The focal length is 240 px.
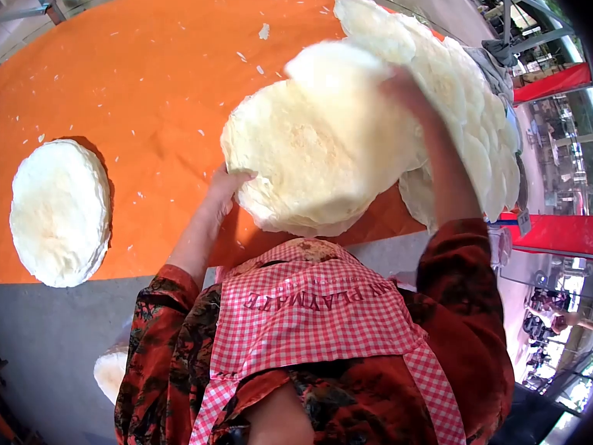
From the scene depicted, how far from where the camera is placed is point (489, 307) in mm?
198

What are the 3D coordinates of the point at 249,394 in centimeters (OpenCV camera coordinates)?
(-3.3, 13.4, 14.6)

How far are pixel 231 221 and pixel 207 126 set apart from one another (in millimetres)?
238

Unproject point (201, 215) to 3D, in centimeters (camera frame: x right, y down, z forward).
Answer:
(-16.9, -1.3, 40.0)

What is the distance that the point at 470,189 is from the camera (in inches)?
12.43

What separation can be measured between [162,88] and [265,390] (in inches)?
25.35

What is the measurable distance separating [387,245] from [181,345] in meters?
1.602

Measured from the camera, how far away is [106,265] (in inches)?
16.90

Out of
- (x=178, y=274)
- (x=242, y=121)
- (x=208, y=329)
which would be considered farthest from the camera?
(x=242, y=121)

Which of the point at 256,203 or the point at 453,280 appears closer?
the point at 453,280

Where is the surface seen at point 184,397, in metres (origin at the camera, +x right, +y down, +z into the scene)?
(-0.098, 0.161, 0.155)

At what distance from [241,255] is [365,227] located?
1.128 ft

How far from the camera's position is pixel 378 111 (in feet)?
1.311

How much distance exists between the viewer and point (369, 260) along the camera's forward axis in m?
1.526

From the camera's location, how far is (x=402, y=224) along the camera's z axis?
0.695 m

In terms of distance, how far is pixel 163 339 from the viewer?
24.8 centimetres

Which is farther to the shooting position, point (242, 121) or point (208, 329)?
point (242, 121)

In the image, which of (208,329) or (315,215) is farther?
(315,215)

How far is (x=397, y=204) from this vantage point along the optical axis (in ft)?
2.231

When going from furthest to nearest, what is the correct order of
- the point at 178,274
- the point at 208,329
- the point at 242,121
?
1. the point at 242,121
2. the point at 178,274
3. the point at 208,329

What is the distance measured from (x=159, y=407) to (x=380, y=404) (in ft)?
0.671

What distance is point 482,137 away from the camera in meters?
0.834

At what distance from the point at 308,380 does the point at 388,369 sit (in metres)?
0.068
